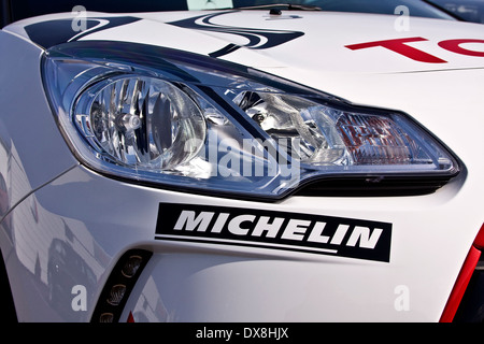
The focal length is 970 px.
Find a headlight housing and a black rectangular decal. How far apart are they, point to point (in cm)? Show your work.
Headlight housing: at (224, 126), depth ≈ 133.3 cm
Black rectangular decal: at (275, 231), depth ≈ 125.8 cm
Gap in the image plane ≈ 15.6 cm
Depth gap = 133.3 − 125.8 = 7.5 cm
Total distance = √(gap in the image plane² + depth gap²) = √(15.6² + 7.5²) = 17.3 cm
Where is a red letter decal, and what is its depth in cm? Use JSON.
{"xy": [401, 48], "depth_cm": 152.0}
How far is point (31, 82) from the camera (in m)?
1.43
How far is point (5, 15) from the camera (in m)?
1.91
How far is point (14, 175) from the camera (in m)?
1.41
